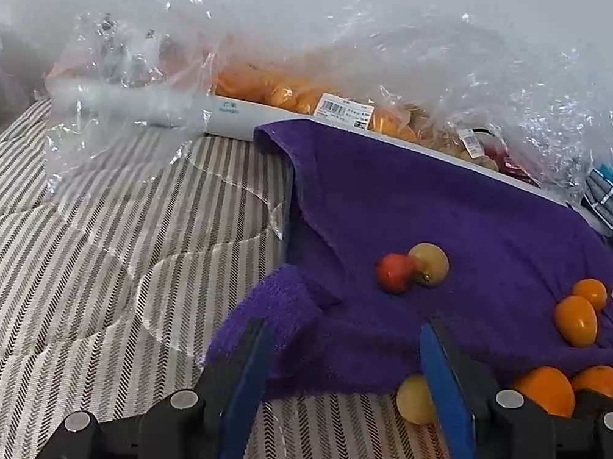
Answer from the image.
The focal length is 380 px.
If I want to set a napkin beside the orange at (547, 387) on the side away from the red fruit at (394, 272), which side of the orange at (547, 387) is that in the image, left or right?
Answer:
Right
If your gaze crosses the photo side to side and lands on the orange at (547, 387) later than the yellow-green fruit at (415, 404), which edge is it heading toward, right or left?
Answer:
Right
